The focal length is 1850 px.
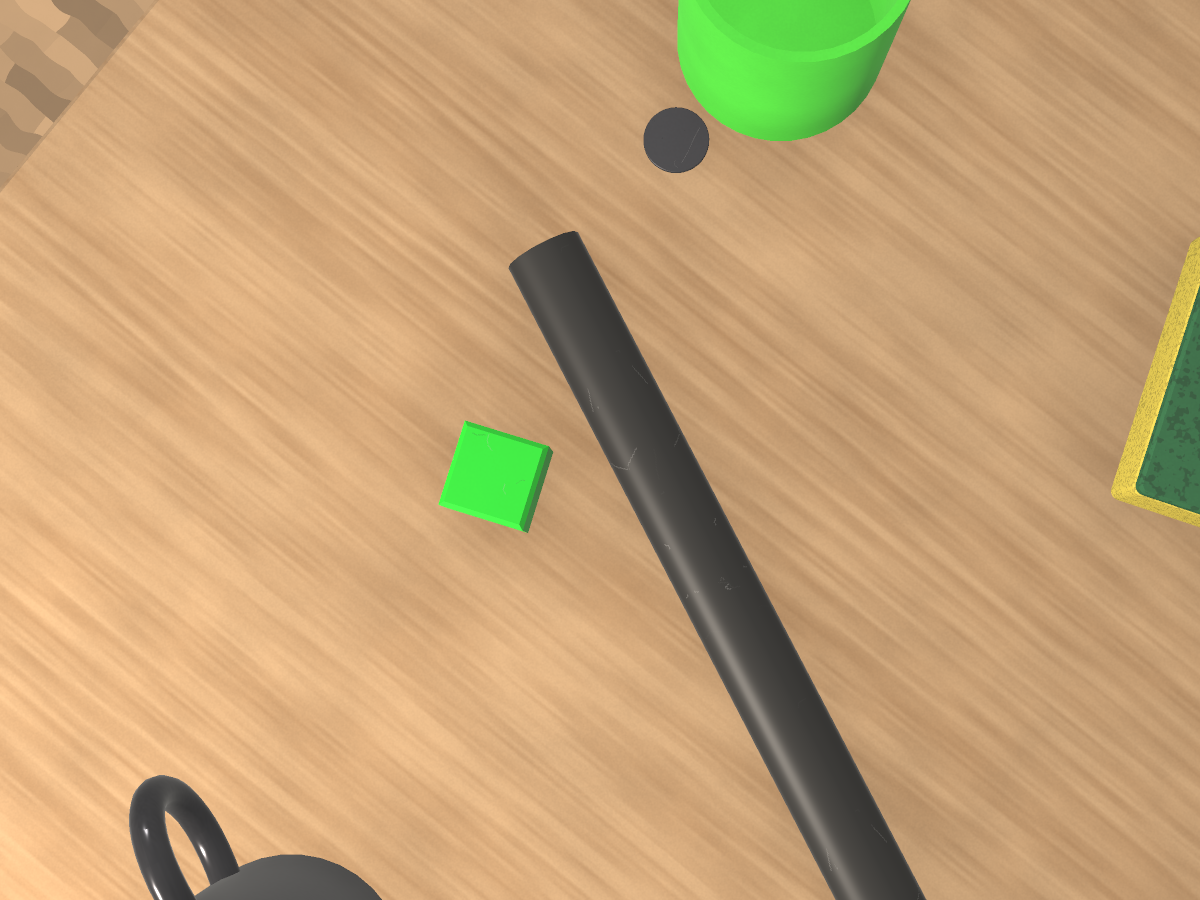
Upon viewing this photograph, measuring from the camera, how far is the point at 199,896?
0.526 metres

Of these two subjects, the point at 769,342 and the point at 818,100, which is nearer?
the point at 818,100

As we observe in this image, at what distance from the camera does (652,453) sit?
0.572m

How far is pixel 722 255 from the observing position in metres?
0.601

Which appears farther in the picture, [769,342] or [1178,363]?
[769,342]

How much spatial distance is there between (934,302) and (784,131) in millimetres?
74

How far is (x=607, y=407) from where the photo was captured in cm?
57.4

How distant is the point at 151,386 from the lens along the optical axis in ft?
1.980

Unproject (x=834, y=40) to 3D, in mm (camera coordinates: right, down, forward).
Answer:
(76, -133, 601)

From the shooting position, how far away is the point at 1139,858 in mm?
583

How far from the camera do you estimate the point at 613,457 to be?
1.896 ft

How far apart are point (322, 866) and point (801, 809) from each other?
0.494 ft

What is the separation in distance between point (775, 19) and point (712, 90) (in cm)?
4.4

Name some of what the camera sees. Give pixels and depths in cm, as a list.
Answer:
- coin [676, 140]: 60.2 cm

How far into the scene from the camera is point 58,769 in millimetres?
595

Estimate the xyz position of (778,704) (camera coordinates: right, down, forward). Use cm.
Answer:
(5.5, 7.8, 56.5)

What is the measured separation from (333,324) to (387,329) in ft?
0.058

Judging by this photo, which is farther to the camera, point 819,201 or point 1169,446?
point 819,201
